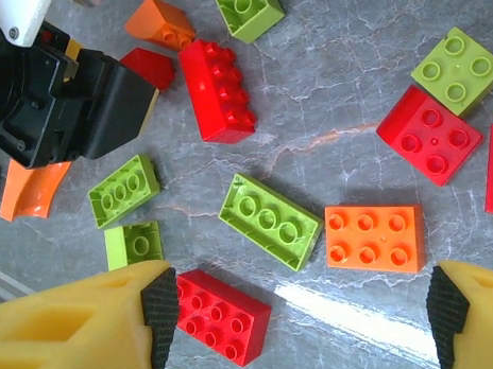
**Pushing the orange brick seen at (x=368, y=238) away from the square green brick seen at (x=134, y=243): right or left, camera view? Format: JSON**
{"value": "right"}

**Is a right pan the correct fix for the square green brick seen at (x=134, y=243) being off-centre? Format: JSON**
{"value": "no"}

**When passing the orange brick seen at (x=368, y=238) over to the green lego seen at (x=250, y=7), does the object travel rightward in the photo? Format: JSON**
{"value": "no"}

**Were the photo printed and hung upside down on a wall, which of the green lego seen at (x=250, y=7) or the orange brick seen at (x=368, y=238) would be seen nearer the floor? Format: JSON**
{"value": "the green lego"}

